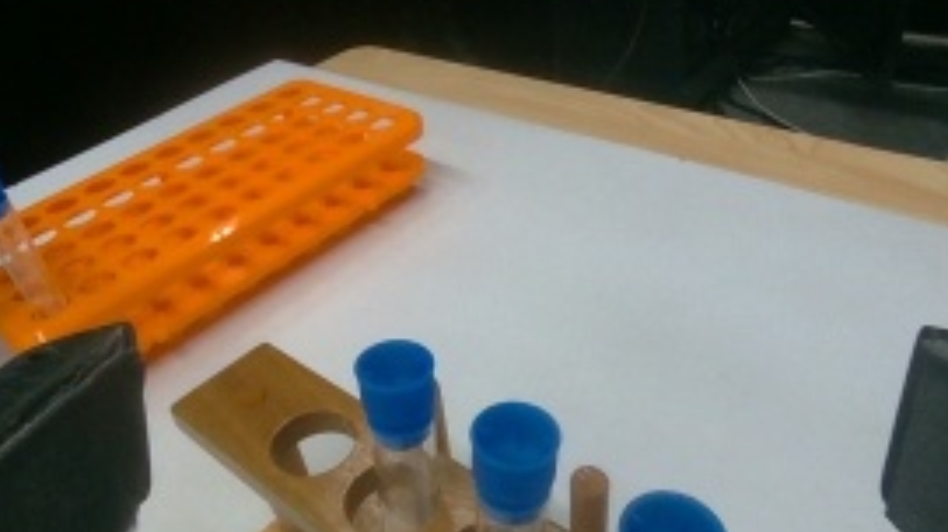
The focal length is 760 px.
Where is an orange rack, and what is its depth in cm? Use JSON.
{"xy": [218, 208], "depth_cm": 38.4}
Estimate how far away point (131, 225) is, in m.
0.38
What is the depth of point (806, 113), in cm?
176.5
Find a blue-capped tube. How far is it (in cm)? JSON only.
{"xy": [669, 530], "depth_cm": 12.1}
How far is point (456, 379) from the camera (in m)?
0.33
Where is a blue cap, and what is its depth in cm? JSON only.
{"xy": [515, 432], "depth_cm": 14.0}
